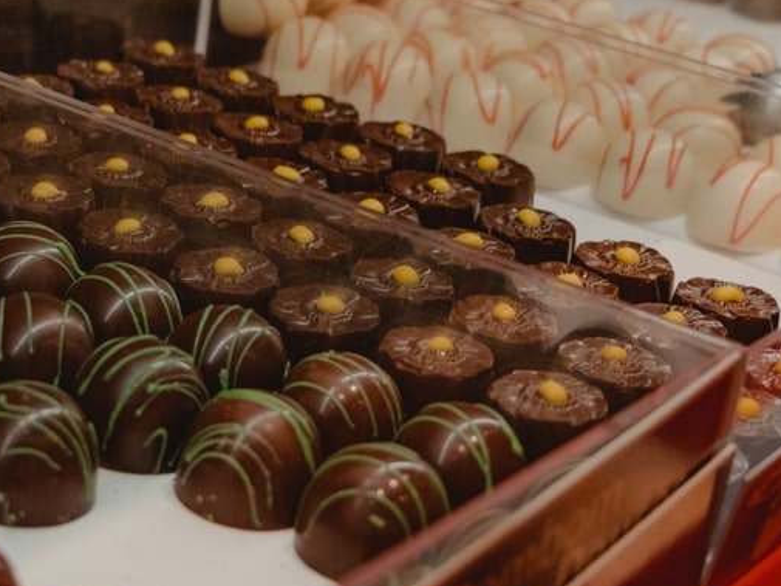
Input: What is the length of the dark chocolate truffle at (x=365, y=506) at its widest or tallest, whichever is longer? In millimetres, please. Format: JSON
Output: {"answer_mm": 29}
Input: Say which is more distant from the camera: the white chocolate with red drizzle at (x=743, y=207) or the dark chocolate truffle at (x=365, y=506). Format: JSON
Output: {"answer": "white chocolate with red drizzle"}
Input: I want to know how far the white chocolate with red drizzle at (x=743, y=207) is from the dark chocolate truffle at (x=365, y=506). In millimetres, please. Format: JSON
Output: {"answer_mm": 223}
